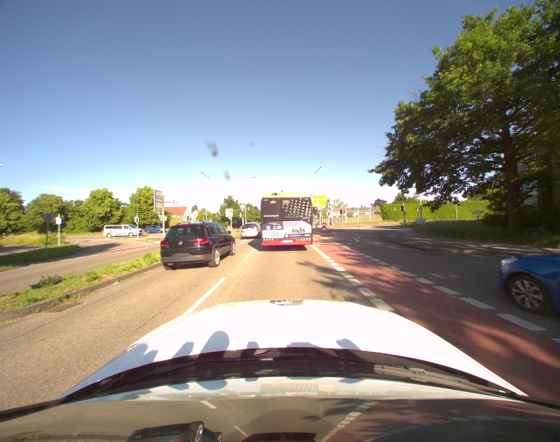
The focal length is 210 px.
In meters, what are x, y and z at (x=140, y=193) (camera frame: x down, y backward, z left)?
(-6.99, -56.86, 39.01)

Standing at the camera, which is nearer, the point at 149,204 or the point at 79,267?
the point at 79,267

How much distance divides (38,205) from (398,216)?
323 feet

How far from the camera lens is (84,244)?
76.9 feet

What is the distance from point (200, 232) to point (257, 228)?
40.3 ft

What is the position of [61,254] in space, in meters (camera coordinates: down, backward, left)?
(2.32, -14.08, 14.92)

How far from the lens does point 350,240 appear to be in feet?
52.8

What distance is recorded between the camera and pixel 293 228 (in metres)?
10.2

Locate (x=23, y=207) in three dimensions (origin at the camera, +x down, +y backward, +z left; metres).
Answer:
(-3.43, -61.25, 76.24)

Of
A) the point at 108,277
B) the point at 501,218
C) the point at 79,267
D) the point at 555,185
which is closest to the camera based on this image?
the point at 108,277

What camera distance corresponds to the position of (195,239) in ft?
21.7

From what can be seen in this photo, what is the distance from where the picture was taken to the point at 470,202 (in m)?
67.1

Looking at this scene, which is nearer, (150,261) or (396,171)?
(150,261)

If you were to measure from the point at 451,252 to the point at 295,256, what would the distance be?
22.9ft

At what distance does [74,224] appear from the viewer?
56.9 meters

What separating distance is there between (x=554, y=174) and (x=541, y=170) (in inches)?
52.3

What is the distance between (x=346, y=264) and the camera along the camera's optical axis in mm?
7291

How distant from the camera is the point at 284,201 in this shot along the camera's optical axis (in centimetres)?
1020

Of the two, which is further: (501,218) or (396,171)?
(501,218)

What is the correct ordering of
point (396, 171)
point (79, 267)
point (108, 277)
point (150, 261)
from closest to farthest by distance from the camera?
point (108, 277)
point (150, 261)
point (79, 267)
point (396, 171)

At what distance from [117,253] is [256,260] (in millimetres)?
11532

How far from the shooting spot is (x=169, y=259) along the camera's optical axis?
21.4 feet

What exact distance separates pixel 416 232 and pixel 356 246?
36.4ft
